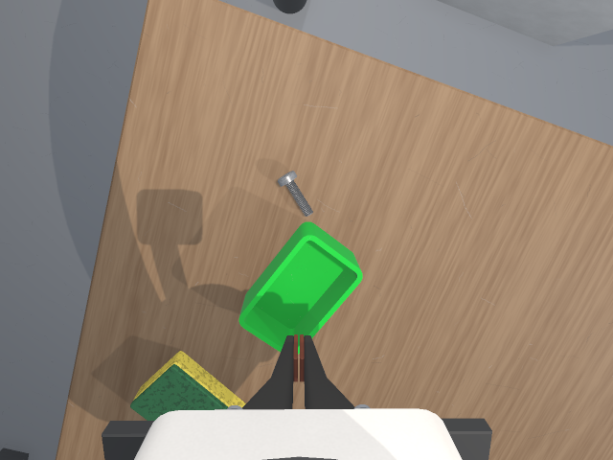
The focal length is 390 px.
The depth of the sponge at (182, 390) is 0.328 m.
The bolt at (295, 192) sits 0.302 m from the camera.
In this photo, of the surface at (154, 74) and the surface at (351, 362), the more distant one is the surface at (351, 362).
The sponge at (182, 390) and the tray at (300, 287) are 0.130 m apart.
Behind the tray at (300, 287), at a greater camera distance, sits the surface at (58, 35), by 0.655 m.
The range from the camera to the surface at (139, 366) is 0.351 m.
